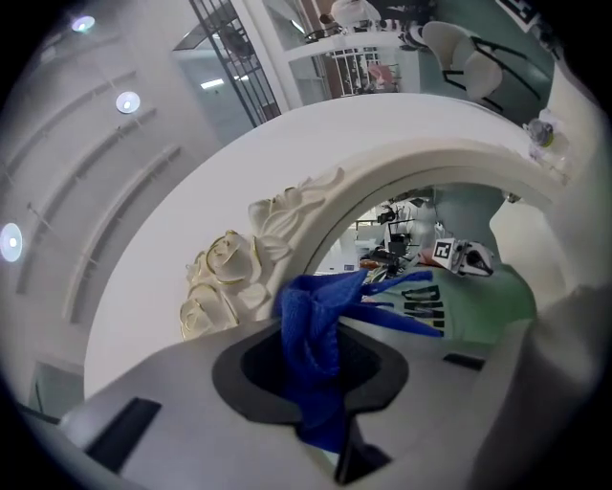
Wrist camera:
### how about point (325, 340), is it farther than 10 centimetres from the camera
No

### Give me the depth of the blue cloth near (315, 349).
Around 7.4 centimetres.

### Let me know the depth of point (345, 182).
It's about 13.9 centimetres away.

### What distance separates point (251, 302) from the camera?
Looks like 9.0 centimetres.

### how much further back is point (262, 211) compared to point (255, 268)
Around 2.1 centimetres deeper.

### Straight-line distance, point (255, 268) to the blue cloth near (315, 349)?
roughly 6.6 centimetres

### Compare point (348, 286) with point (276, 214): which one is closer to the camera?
It's point (348, 286).

